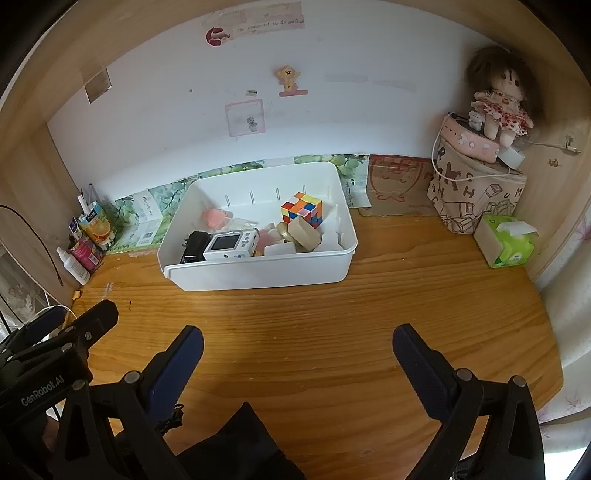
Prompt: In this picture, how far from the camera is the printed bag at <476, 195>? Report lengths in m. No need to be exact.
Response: 0.31 metres

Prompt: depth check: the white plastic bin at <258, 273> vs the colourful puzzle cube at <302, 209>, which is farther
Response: the colourful puzzle cube

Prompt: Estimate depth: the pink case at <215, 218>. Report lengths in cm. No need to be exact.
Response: 46 centimetres

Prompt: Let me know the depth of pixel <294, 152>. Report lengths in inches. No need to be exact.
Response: 16 inches

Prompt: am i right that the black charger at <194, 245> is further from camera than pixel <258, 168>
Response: no

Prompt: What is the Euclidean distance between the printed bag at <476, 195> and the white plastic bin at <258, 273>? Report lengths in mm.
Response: 411 millimetres

